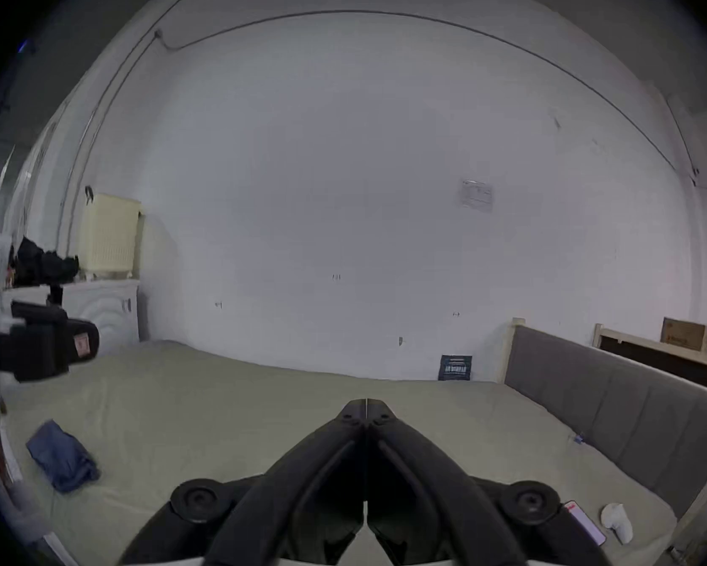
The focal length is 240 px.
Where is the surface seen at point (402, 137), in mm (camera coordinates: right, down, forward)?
(248, -780, 1116)

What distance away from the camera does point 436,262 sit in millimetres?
1122

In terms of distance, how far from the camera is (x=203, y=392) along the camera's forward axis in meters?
0.70

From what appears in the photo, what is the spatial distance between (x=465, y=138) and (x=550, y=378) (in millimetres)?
1276

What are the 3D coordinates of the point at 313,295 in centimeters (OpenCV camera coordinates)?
(-19.1, 6.0, 114.4)

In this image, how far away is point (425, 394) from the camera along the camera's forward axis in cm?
90.4

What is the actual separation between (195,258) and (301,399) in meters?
0.97

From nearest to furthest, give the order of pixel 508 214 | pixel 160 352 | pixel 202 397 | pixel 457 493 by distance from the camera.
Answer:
pixel 457 493, pixel 202 397, pixel 160 352, pixel 508 214

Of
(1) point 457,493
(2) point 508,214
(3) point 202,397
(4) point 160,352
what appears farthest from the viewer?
(2) point 508,214

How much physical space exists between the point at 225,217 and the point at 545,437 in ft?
5.50

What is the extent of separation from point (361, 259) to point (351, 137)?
658 millimetres

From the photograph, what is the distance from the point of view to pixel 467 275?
1116 mm

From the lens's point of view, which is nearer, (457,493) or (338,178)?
(457,493)

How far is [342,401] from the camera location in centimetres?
81.5

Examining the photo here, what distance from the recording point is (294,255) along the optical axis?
1146 mm

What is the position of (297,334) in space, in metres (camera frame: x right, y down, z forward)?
(-0.279, 0.253, 1.146)

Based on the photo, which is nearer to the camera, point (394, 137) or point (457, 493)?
point (457, 493)

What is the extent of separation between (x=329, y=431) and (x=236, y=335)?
4.133ft

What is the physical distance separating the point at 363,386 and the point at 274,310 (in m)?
0.57

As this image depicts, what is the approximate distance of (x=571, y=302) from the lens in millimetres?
1081

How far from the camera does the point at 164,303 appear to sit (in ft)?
3.90

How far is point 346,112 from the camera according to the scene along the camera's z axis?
3.675ft

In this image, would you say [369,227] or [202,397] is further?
[369,227]
